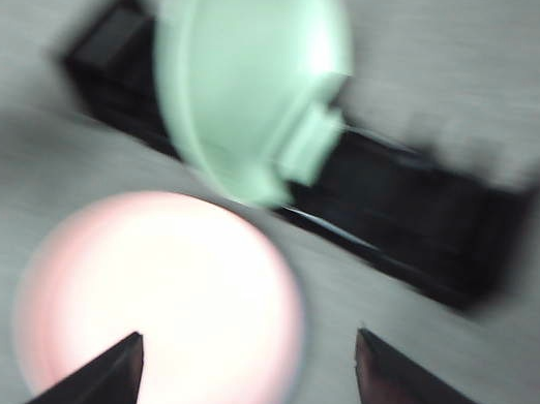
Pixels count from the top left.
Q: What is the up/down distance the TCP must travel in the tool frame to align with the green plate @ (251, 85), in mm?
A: up 48 millimetres
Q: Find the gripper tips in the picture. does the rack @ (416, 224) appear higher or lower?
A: higher
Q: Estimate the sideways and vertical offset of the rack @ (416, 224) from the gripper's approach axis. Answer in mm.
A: right 139 millimetres, then down 61 millimetres
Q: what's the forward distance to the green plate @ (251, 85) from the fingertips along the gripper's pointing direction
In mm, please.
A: about 285 millimetres
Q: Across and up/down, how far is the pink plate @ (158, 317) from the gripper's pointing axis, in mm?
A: left 74 millimetres, then down 132 millimetres
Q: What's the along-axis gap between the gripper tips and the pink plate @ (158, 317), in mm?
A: about 230 millimetres
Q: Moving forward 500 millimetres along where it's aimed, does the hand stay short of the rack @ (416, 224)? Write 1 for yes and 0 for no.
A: 0
